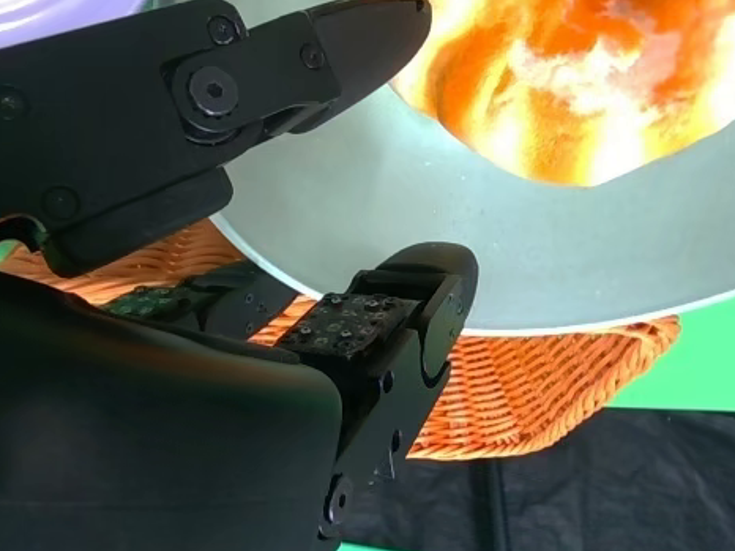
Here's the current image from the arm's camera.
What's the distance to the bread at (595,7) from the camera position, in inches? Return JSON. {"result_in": 5.0}
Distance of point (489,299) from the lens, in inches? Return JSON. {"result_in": 8.8}
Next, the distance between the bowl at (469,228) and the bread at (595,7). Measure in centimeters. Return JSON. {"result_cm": 11.2}
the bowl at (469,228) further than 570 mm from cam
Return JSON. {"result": false}
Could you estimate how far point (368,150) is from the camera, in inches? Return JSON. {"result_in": 8.6}
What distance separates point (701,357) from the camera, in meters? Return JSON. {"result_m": 0.475}
